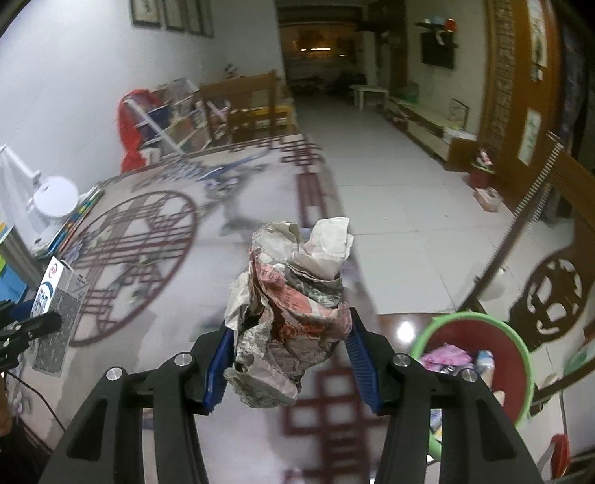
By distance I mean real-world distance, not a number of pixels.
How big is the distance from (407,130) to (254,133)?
2427 millimetres

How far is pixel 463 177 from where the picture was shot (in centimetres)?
192.7

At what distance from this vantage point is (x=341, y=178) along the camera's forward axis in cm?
193.2

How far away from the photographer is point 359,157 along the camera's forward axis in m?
2.233

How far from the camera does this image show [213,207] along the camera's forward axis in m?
0.438

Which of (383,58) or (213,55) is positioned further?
(383,58)

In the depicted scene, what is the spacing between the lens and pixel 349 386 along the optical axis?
19.5cm

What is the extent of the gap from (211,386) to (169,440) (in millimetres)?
25

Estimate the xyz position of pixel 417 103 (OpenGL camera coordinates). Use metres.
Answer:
(1.730, 2.018, -2.769)

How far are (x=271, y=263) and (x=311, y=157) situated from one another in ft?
1.692

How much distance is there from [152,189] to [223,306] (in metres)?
0.457

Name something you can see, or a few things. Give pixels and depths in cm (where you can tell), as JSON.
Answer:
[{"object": "crumpled newspaper ball", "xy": [291, 304], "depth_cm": 8.6}, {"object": "carved wooden chair", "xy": [555, 296]}, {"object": "green-rimmed red bin", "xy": [484, 359], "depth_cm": 28.2}, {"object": "bookshelf", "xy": [169, 115], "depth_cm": 111.7}]

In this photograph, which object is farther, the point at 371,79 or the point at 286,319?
the point at 371,79

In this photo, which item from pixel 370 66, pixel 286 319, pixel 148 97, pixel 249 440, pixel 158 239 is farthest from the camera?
pixel 370 66

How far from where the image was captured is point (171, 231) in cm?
39.9

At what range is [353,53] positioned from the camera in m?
3.887

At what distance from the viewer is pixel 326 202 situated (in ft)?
1.358

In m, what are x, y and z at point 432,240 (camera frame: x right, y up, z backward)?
(0.838, 0.016, -1.341)
